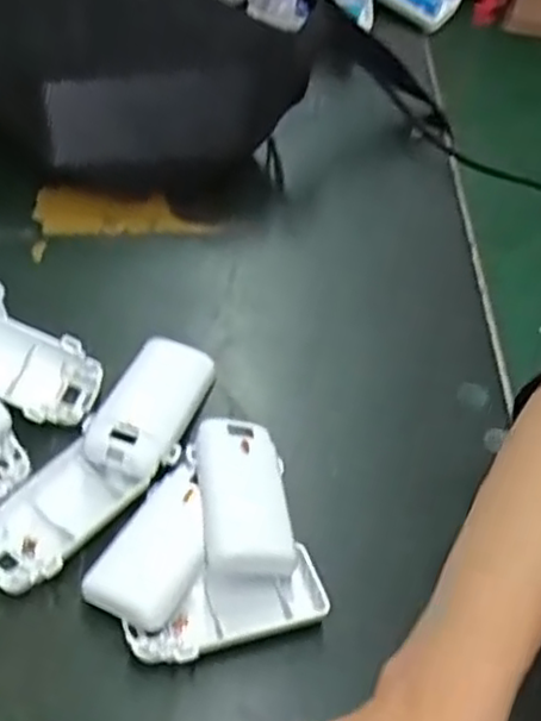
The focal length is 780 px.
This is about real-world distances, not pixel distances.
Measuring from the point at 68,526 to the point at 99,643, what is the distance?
63mm

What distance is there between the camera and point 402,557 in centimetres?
39.2

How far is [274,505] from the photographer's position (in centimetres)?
38.4

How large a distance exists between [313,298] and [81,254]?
151 millimetres

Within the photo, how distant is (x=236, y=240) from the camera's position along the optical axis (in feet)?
1.719

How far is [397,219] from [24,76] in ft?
0.817

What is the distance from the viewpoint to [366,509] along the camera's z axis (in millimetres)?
411

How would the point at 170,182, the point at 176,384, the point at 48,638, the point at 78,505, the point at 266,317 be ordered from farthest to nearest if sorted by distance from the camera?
the point at 170,182
the point at 266,317
the point at 176,384
the point at 78,505
the point at 48,638

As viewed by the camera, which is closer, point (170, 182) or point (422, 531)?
point (422, 531)

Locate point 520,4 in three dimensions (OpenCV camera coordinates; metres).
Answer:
(0.685, -0.941, 2.485)

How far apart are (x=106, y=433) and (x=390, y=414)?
162 millimetres

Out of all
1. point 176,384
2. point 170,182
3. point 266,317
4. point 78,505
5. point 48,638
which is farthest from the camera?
point 170,182

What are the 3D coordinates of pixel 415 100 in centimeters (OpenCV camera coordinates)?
(10.1, -17.4, 61.6)

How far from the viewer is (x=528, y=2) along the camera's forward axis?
2474 millimetres

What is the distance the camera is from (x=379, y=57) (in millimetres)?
595

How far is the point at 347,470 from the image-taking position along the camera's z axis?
1.409 ft

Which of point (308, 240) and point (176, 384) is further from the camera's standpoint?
point (308, 240)

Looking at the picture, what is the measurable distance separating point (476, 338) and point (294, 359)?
0.113 m

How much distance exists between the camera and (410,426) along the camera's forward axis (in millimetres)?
450

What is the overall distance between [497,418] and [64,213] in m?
0.308

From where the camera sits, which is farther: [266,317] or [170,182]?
[170,182]

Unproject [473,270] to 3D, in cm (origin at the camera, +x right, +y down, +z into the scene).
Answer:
(13.1, -5.2, 53.8)

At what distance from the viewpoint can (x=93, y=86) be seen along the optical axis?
0.520 meters
